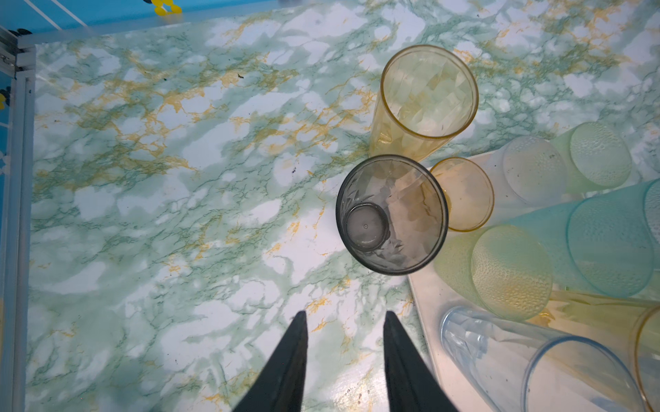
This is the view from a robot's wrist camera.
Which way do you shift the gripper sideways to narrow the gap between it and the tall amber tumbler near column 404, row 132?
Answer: Right
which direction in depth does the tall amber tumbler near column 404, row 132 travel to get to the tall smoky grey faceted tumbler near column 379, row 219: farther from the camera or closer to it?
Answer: Farther
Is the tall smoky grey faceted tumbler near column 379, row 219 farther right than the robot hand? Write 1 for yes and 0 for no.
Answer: 1
